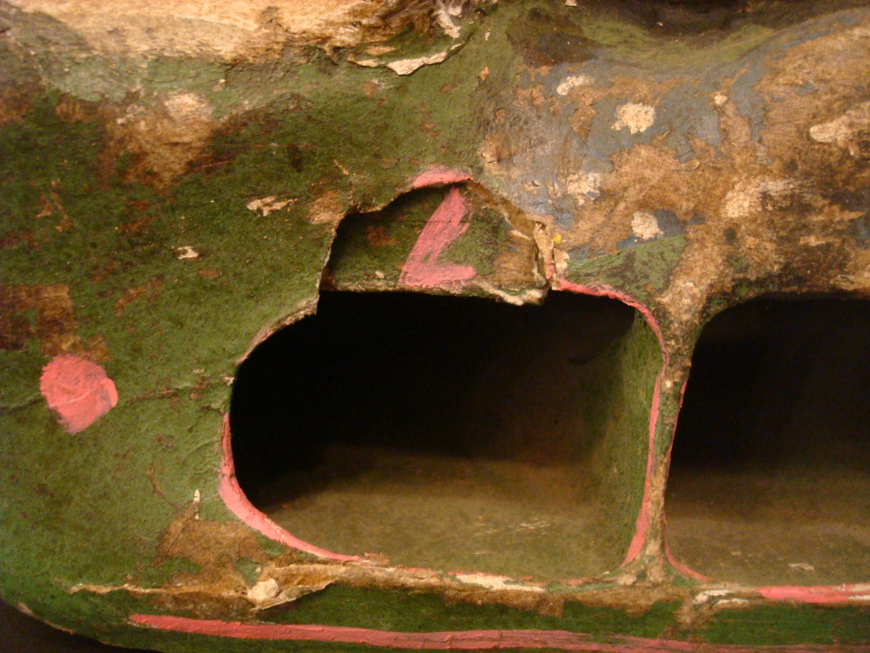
What's the span of the arched opening at <452, 430> along its longest direction? No need to be exact.
8 cm
Work out whether the arched opening at <452, 430> or the peeling paint flake at <416, 63> is the more distant one.
the arched opening
